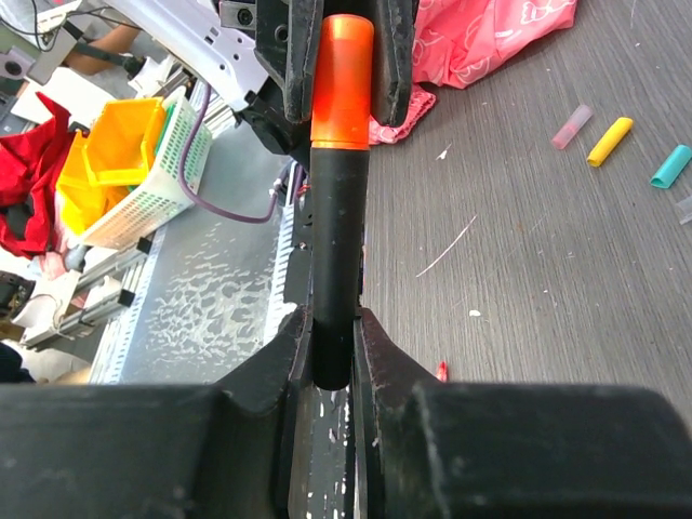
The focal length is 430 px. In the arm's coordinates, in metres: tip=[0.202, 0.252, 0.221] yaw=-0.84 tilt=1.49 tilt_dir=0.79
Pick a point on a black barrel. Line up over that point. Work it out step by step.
Black barrel: at (332, 250)
Where the gripper would land: (512, 432)
Error right in the image ≈ 0.023 m (measured in the arm's xy plane; from this camera angle, the point appears left of the landing spot)
Error up in the image ≈ 0.000 m
Image right, in the arm's axes = (cos(yaw), sin(yaw)) = (cos(-0.84), sin(-0.84)) = (0.667, -0.745)
Image up, in the arm's axes = (-sin(yaw), cos(yaw)) = (0.745, 0.667)
Move = error right · image right + error up · image up = 0.023 · (0.667, -0.745) + 0.000 · (0.745, 0.667) = (0.015, -0.017) m
New position = tip + move = (0.202, 0.252) + (0.015, -0.017) = (0.217, 0.235) m
Distance to move = √(0.015² + (-0.017)²) = 0.023 m
Lined up to begin with (within 0.02 m)? 0.023 ≥ 0.02, so no
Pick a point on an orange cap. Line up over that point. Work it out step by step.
Orange cap: at (343, 81)
Where the gripper would land: (512, 432)
Error right in the image ≈ 0.044 m (measured in the arm's xy plane; from this camera angle, the point appears left of the landing spot)
Error up in the image ≈ 0.028 m
Image right, in the arm's axes = (cos(yaw), sin(yaw)) = (cos(-0.84), sin(-0.84)) = (0.667, -0.745)
Image up, in the arm's axes = (-sin(yaw), cos(yaw)) = (0.745, 0.667)
Move = error right · image right + error up · image up = 0.044 · (0.667, -0.745) + 0.028 · (0.745, 0.667) = (0.050, -0.014) m
New position = tip + move = (0.202, 0.252) + (0.050, -0.014) = (0.252, 0.238) m
Distance to move = √(0.050² + (-0.014)²) = 0.052 m
Lined up to begin with (within 0.02 m)? 0.052 ≥ 0.02, so no
